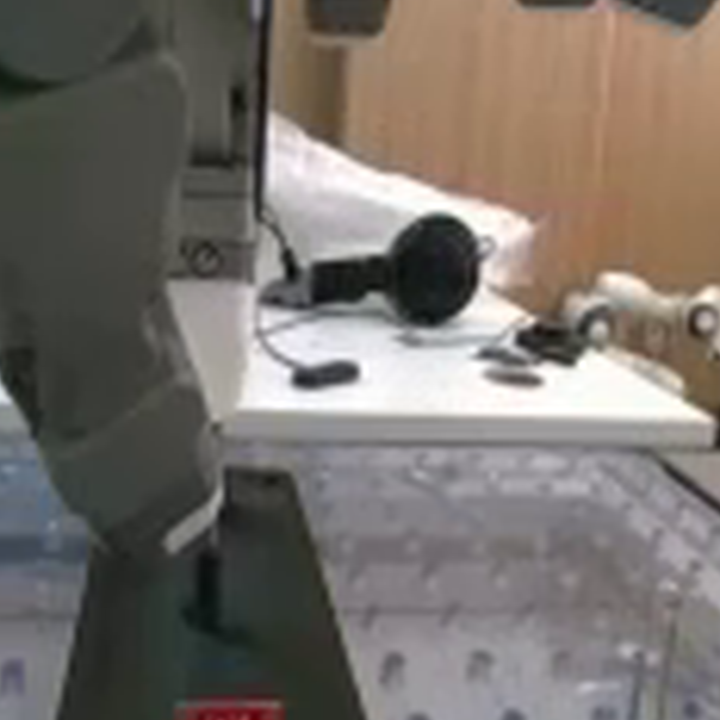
(1) what depth is the spot at pixel (x=443, y=108) at
Solution: About 8.3 ft.
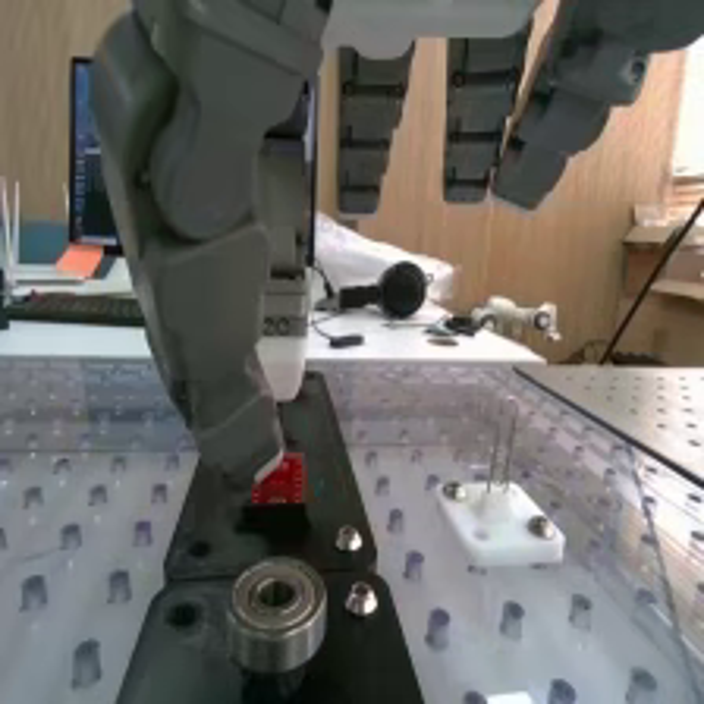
(2) what depth is the spot at pixel (x=33, y=652) at
Solution: About 0.4 ft.
